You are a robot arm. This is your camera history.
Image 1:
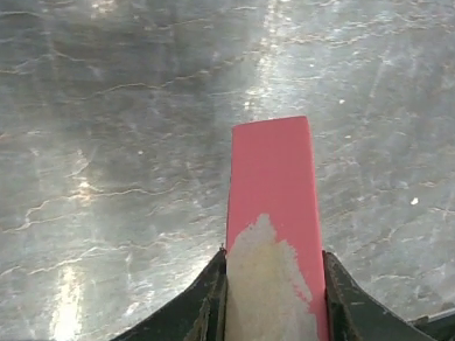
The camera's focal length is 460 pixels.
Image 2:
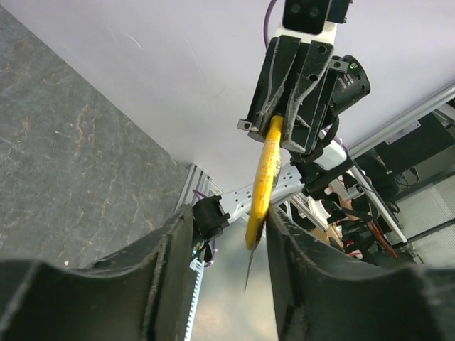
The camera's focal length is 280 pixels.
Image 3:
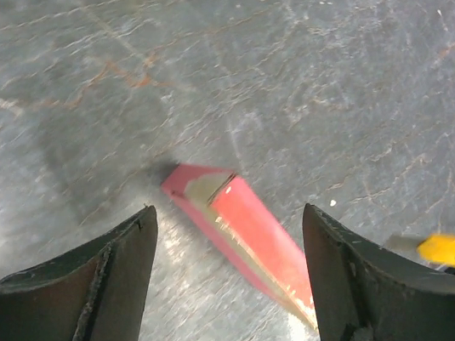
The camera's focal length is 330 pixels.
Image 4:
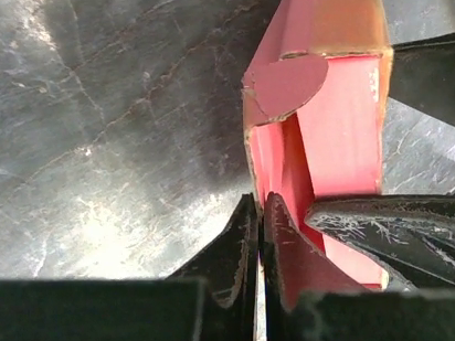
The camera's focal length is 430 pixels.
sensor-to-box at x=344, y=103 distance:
115 mm
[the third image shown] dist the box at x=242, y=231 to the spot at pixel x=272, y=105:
142 mm
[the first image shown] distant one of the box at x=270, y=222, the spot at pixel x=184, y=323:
the box at x=270, y=222
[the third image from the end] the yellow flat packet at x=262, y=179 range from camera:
146 mm
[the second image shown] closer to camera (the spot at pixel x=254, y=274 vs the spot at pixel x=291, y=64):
the spot at pixel x=291, y=64
